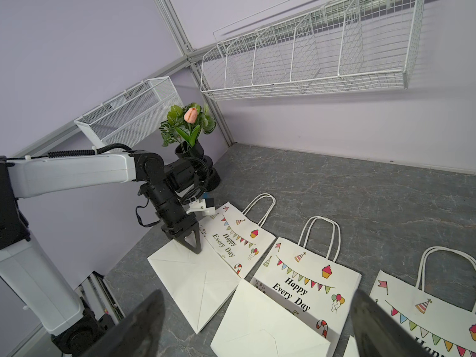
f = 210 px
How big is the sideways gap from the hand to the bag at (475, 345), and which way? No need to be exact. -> Right 32 centimeters.
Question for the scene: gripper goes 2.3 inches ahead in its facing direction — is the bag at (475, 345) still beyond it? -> Yes.
